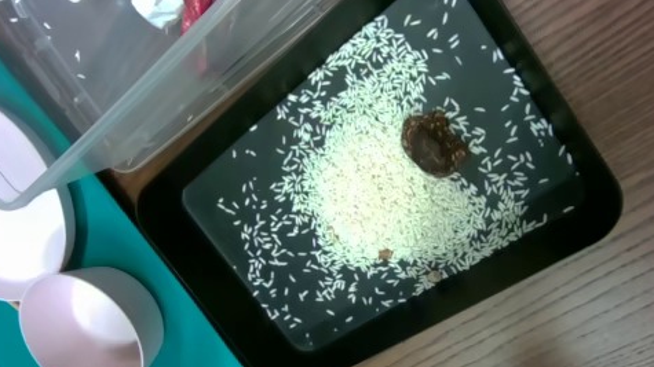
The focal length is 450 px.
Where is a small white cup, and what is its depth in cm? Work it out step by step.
Location: (91, 322)
Edge pixels: (26, 342), (161, 314)
Size in the image = √((161 - 26)² + (342 - 314)²) = 138 px
Physical size ≈ 11.9 cm
Depth = focal length × physical size / size in the image = 450 × 11.9 / 138 = 38.8 cm
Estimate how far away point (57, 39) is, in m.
0.324
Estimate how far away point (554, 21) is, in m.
0.248
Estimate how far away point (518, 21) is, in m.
0.252
